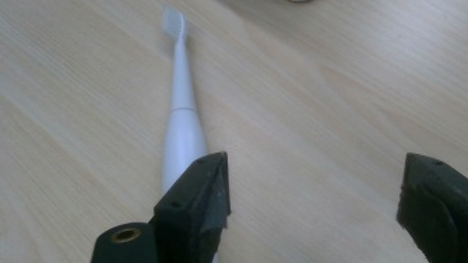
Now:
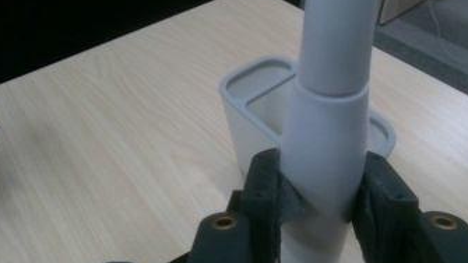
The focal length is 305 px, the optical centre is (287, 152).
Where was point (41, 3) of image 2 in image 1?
out of view
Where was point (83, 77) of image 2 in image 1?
out of view
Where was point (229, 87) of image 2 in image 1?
out of view
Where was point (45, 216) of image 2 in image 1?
out of view
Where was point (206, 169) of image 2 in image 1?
out of view
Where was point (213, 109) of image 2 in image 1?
out of view
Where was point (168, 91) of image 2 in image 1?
out of view
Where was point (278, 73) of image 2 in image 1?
out of view
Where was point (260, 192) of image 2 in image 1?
on the gripper
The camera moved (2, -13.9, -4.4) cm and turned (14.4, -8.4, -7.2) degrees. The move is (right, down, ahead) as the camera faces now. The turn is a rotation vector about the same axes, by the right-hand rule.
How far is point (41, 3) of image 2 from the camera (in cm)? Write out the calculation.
Match in image 1: out of view, so can't triangulate
Depth ≈ 62.2 cm
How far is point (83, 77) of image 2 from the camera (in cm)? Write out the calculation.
Match in image 1: out of view, so can't triangulate
Depth ≈ 45.0 cm
